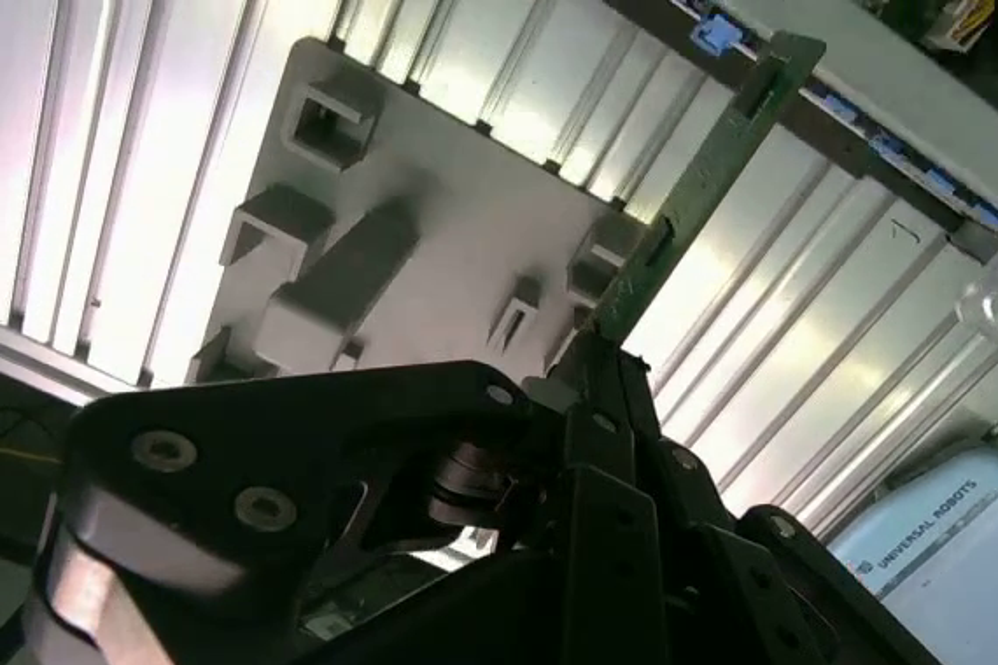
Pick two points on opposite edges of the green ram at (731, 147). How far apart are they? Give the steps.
Actual size ~ 8.3 cm
Edge pixels: (606, 338), (805, 35)
Size in pixels = sqrt((805 - 606)**2 + (338 - 35)**2) = 363 px
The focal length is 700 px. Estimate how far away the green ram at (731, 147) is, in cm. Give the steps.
Distance = focal length * actual size / size in pixels = 700 * 8.3 / 363 = 16.0 cm
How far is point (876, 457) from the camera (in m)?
0.444
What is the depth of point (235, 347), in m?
0.417
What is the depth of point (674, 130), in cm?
34.7
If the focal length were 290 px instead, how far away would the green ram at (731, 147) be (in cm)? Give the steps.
Distance = focal length * actual size / size in pixels = 290 * 8.3 / 363 = 6.6 cm
